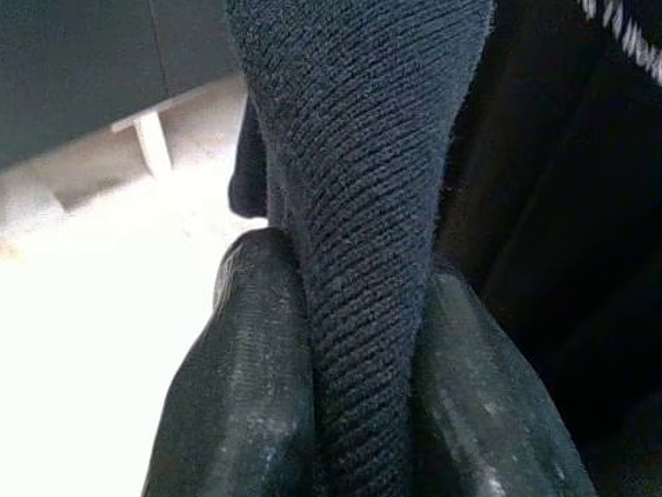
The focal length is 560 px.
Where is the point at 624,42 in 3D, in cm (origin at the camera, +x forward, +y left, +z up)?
(27.0, -14.1, 9.9)

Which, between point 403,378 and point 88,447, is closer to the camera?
point 403,378

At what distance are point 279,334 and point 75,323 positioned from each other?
0.890m

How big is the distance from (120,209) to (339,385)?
1.013m

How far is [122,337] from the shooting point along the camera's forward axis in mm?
845

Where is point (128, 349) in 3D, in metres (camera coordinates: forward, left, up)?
(0.834, 0.308, -0.154)

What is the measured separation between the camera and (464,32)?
7.2 cm

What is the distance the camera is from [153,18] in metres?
0.769

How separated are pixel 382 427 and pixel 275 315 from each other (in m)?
0.017

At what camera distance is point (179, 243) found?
3.140ft

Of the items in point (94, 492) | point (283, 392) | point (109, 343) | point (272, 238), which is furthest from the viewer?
point (109, 343)

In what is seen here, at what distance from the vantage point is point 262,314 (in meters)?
0.065

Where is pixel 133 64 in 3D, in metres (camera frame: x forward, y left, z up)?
(0.796, 0.295, 0.274)

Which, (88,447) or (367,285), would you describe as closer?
(367,285)

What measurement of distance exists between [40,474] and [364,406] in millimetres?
807

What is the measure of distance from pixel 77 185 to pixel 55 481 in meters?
0.537

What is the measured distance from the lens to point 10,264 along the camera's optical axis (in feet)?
2.981

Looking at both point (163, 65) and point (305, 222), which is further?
point (163, 65)

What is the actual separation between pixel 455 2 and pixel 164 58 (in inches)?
33.07

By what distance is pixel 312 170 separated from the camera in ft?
0.219

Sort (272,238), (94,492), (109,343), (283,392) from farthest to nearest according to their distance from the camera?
(109,343) > (94,492) > (272,238) > (283,392)

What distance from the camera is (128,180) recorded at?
3.403ft

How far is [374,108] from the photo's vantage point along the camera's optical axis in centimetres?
6.6
